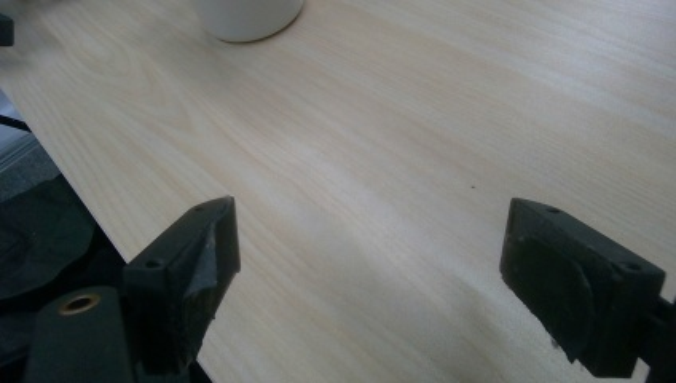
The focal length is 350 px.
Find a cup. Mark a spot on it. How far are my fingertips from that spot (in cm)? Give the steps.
Where the fingertips would meet: at (364, 218), depth ≈ 11.2 cm
Cup: at (239, 19), depth ≈ 20.4 cm
Ahead = object depth - fingertip depth = 20.4 - 11.2 = 9.2 cm
Right of the fingertips ≈ -6.6 cm
Down from the fingertips ≈ -11.0 cm
Straight-line distance = sqrt(ahead^2 + right^2 + down^2) = sqrt(9.2^2 + (-6.6)^2 + (-11.0)^2) = 15.8 cm
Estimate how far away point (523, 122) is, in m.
0.159
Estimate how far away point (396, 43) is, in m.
0.198
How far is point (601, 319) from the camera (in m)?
0.066
